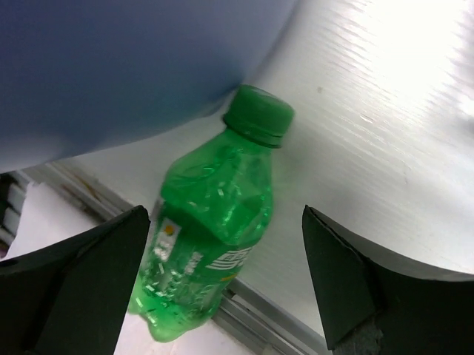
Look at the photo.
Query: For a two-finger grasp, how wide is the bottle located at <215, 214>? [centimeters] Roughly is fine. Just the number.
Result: 5
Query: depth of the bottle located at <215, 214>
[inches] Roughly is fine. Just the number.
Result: 5
